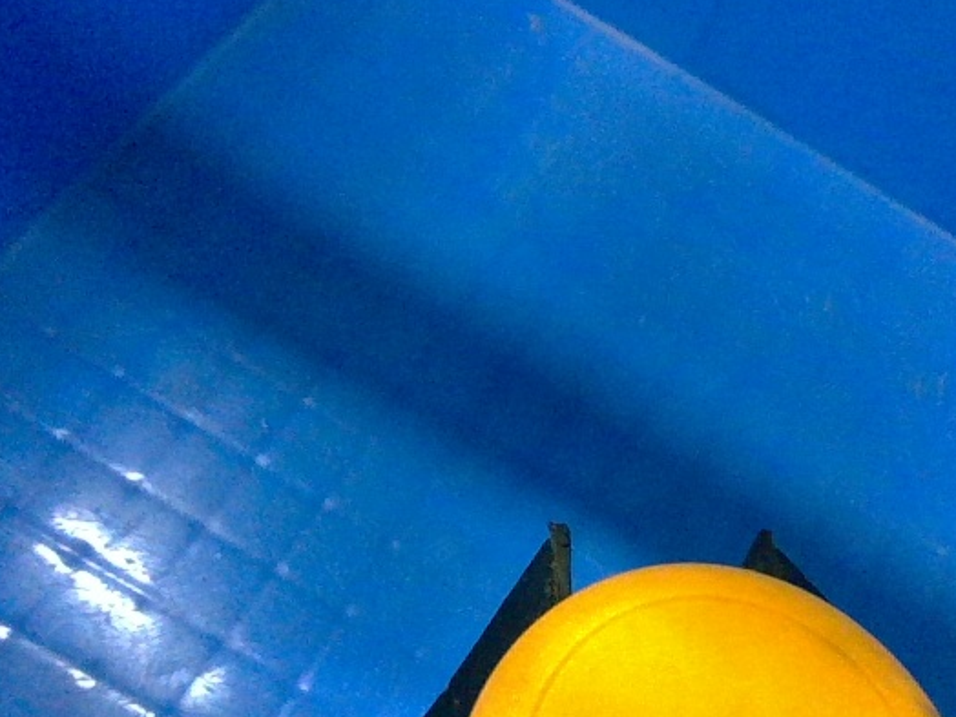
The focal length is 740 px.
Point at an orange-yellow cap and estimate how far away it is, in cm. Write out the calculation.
Location: (712, 701)
Opposite edges: (482, 692), (924, 692)
Size in the image = 924 - 482 = 442 px
True size ≈ 4.0 cm
Distance = focal length · true size / size in the image = 740 · 4.0 / 442 = 6.7 cm
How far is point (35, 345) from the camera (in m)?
0.204
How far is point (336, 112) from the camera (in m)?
0.238
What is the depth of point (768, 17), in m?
0.225
